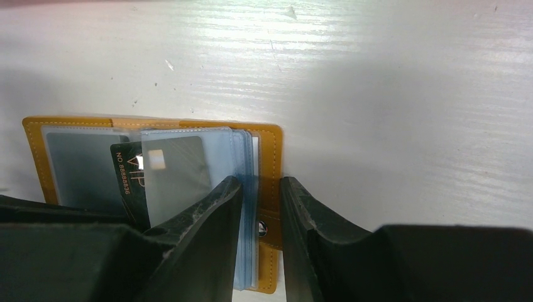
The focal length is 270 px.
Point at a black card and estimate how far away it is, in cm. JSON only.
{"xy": [126, 151], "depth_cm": 15.8}
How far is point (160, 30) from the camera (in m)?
0.143
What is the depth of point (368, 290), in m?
0.037
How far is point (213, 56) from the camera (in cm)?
14.1
